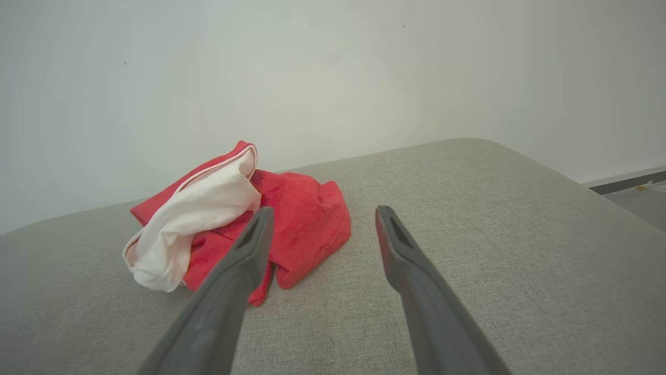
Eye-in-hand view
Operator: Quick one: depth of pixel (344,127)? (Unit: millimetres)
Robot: Pixel (344,127) sits about 598 mm away.
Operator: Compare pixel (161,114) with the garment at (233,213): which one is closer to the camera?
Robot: The garment at (233,213), it seems.
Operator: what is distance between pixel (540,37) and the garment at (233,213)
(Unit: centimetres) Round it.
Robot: Best guess: 73 cm.
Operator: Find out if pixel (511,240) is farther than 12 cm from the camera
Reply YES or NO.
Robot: YES
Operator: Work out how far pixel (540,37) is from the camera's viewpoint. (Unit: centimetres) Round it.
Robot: It's roughly 53 cm from the lens.
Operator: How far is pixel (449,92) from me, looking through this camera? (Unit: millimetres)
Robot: Depth: 578 mm.
